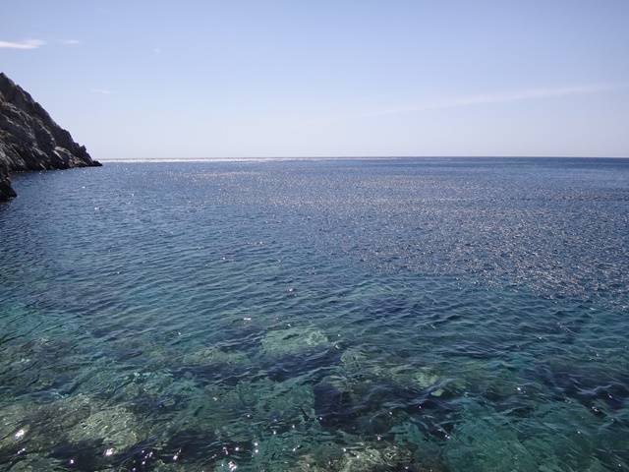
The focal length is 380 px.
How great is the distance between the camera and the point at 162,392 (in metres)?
14.2

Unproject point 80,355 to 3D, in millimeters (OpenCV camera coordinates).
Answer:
(-10472, 5335, 16781)

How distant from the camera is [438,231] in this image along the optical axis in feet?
148

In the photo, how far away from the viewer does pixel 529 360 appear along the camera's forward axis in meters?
16.7

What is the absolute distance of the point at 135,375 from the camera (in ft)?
50.2

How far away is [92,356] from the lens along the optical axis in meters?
16.7

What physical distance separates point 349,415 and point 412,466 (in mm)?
2740

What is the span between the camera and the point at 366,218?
5438 cm

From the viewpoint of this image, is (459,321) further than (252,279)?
No

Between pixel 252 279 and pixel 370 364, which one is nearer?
pixel 370 364

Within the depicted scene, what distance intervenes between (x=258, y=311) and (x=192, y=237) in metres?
22.1

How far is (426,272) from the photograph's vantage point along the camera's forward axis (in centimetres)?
2909

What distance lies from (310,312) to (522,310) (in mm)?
12503

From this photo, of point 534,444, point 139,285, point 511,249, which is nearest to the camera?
point 534,444

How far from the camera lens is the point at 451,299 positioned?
23.9m

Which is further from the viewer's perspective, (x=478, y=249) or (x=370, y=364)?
(x=478, y=249)

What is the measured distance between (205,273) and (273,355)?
1325 cm

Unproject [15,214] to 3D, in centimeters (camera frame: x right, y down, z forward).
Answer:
(-4068, -287, 5106)

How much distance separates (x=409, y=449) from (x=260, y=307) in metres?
12.9

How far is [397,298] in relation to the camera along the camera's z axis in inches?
949

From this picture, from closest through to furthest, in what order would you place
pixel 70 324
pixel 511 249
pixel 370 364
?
pixel 370 364 < pixel 70 324 < pixel 511 249

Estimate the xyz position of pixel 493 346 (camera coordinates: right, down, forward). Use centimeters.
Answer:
(859, 529, 1798)

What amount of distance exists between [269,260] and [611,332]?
77.3 ft
